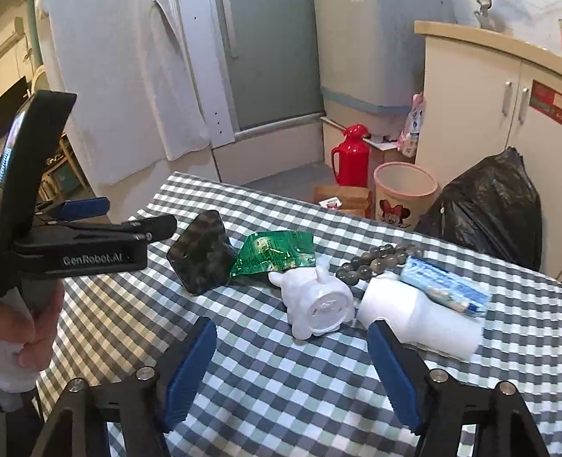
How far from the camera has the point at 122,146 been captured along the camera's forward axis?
0.936 metres

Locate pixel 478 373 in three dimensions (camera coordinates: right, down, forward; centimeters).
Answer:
(15.0, 10.6, 13.2)

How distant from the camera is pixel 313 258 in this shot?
0.206m

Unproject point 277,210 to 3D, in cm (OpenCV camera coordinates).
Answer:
(-0.5, -2.2, 30.9)

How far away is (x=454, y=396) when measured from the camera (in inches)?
2.12

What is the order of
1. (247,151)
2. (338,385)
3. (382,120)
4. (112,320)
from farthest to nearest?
(247,151) > (382,120) > (112,320) > (338,385)

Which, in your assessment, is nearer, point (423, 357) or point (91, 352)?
point (423, 357)

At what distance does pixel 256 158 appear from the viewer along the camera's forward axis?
4.295ft

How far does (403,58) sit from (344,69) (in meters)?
0.269

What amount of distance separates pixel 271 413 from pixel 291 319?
71 mm

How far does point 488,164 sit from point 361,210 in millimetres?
388

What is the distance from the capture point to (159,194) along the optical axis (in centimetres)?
37.3

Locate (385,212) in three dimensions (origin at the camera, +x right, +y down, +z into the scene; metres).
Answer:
(0.367, -0.063, 0.873)

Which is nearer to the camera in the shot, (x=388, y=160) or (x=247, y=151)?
(x=388, y=160)

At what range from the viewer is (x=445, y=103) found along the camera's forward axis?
0.647 meters

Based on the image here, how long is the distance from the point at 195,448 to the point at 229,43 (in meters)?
1.261

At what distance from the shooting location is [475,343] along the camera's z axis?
13.3cm

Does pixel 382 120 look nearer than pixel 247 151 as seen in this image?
Yes

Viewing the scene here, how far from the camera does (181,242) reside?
0.223 m

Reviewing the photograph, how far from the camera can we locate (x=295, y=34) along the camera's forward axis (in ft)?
3.182

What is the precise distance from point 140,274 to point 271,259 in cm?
16.0

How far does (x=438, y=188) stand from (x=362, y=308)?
33.18 inches

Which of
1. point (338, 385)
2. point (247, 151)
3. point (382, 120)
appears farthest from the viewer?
point (247, 151)
